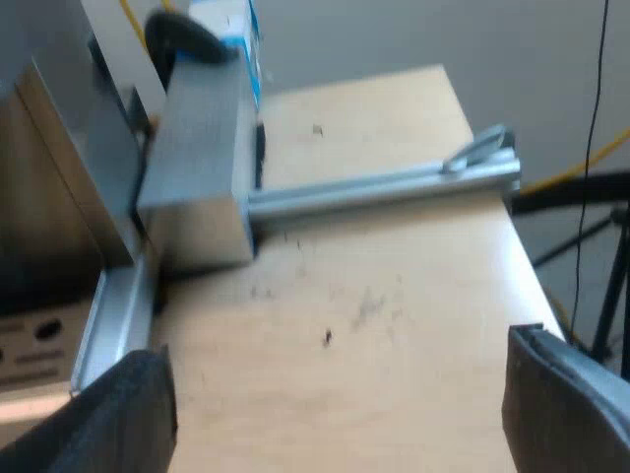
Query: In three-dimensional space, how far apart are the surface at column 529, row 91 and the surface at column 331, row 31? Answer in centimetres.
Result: roughly 46.0 cm
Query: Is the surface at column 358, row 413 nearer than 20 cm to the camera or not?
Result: No
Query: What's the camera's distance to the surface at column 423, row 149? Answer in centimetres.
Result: 61.9 cm, roughly.
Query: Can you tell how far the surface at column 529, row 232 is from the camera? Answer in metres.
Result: That's 1.579 m.
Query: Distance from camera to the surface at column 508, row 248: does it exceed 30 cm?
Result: Yes
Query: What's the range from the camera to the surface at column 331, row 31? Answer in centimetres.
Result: Looks like 119.5 cm.
